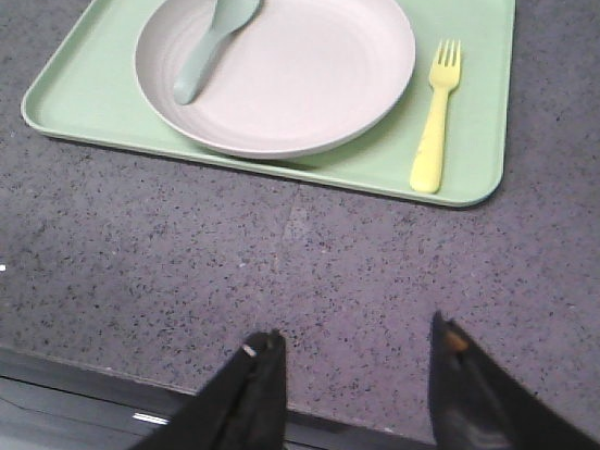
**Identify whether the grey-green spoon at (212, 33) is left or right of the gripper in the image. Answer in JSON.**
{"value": "left"}

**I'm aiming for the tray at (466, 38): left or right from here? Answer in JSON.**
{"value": "right"}

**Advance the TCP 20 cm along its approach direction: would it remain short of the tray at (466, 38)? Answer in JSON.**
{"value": true}

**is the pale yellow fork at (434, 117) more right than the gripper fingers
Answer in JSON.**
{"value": true}

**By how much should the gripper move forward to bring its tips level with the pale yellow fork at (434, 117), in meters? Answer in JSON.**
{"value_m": 0.322}

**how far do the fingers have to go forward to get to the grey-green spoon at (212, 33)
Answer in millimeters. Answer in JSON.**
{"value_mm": 399}

